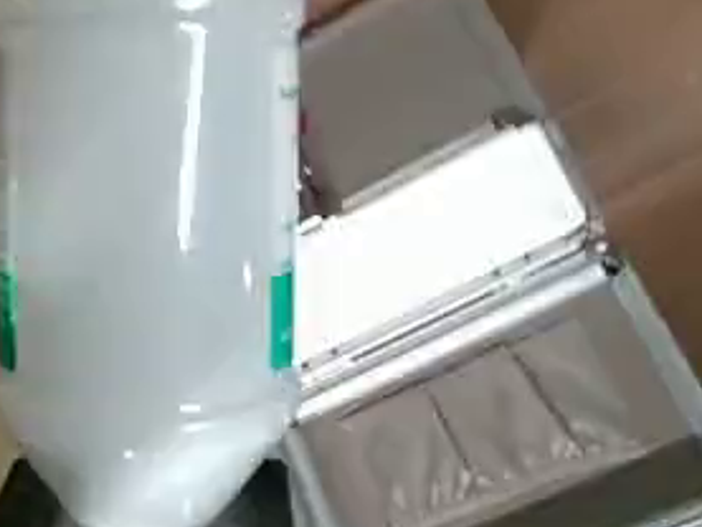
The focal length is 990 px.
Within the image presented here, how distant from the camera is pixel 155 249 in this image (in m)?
0.122

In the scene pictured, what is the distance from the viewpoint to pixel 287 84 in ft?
0.434

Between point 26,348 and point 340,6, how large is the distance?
431 millimetres

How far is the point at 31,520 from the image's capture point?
4.97 inches

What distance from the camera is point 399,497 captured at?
25.15 inches

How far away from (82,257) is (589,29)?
558mm

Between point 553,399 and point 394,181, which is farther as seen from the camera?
point 553,399

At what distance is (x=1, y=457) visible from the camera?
890 millimetres

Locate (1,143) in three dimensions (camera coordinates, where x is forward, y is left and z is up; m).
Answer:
(0.127, 0.047, 0.016)

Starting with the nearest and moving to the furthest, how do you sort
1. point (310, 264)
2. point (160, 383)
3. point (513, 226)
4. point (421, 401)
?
point (160, 383), point (310, 264), point (513, 226), point (421, 401)

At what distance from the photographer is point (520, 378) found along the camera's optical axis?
63.1 cm

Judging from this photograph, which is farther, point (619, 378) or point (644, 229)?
point (644, 229)

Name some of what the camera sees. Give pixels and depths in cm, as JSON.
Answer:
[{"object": "hydrogen peroxide", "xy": [143, 264], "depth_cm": 12.2}]

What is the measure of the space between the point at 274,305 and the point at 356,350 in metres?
0.503

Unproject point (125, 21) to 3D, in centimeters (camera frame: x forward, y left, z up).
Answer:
(11.6, 2.7, 3.0)

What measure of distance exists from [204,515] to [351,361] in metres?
0.503

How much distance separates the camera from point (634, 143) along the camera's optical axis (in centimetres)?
78.0

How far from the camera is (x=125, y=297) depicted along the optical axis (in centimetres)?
12.2
